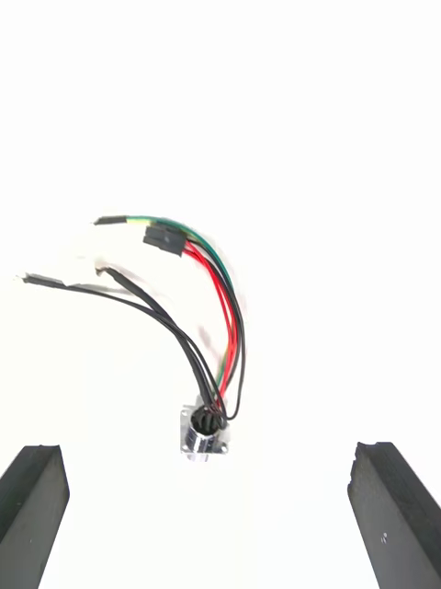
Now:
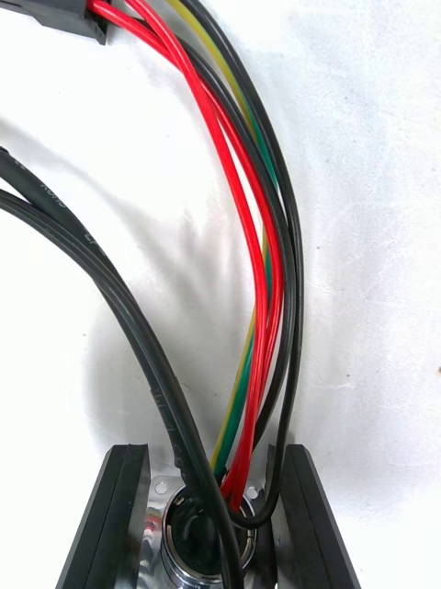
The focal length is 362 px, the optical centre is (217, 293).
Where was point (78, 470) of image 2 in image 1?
[145, 414]
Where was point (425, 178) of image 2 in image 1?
[282, 313]
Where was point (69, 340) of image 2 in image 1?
[150, 360]
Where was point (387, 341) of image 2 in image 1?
[269, 366]
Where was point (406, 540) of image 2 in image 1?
[276, 444]
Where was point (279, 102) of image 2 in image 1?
[236, 286]
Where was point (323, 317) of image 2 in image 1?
[247, 356]
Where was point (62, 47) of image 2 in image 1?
[164, 262]
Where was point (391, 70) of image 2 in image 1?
[272, 280]
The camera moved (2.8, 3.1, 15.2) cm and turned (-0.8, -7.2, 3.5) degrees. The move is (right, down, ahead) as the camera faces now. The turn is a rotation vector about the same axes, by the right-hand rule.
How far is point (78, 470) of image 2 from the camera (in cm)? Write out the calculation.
Same point in image 1: (145, 414)
Lens distortion: small
Corrected for the turn = (145, 414) rotated by (0.8, 7.2, -3.5) degrees = (199, 409)
Disparity in x = 199 - 78 = 121 px
Pixels from centre = 199 - 217 = -18 px
Depth = (focal length * move right - pixels from centre * move ahead) / disparity = (362 * 2.8 - (-18) * 15.2) / 121 = (1013.6 - (-273.6)) / 121 = 1287.2 / 121 = 10.6 cm
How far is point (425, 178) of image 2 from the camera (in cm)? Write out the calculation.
Same point in image 1: (282, 313)
Lens distortion: small
Corrected for the turn = (282, 313) rotated by (0.8, 7.2, -3.5) degrees = (331, 303)
Disparity in y = 303 - 178 = 125 px
Pixels from centre = 303 - 293 = 10 px
Depth = (focal length * move down - pixels from centre * move ahead) / disparity = (362 * 3.1 - 10 * 15.2) / 125 = (1122.2 - 152) / 125 = 970.2 / 125 = 7.8 cm
